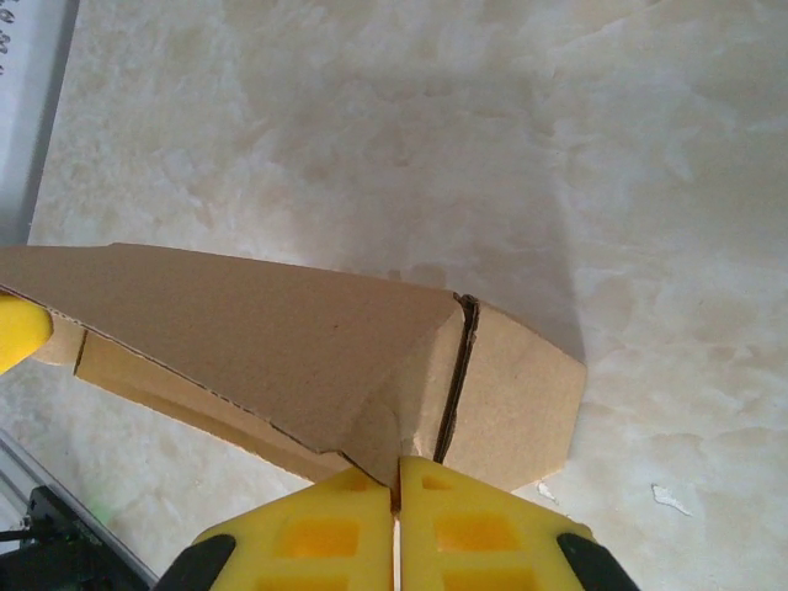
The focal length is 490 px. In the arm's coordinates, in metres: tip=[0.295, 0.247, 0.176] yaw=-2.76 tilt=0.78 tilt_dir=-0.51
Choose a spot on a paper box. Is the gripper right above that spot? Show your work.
Paper box: at (308, 357)
Where the gripper would land: (494, 444)
Gap right in the image ~ -0.016 m
Gap up in the image ~ 0.025 m
Image right, in the arm's axes = (cos(yaw), sin(yaw)) = (cos(-2.76), sin(-2.76)) = (-0.928, -0.372)
Image up, in the arm's axes = (-sin(yaw), cos(yaw)) = (0.372, -0.928)
Move = gap right * image right + gap up * image up = -0.016 * (-0.928, -0.372) + 0.025 * (0.372, -0.928) = (0.024, -0.017) m
New position = tip + move = (0.295, 0.247) + (0.024, -0.017) = (0.319, 0.230) m
Length of the move = sqrt(0.024**2 + (-0.017)**2) = 0.029 m
Lined up (within 0.02 m)? 0.029 >= 0.02, so no
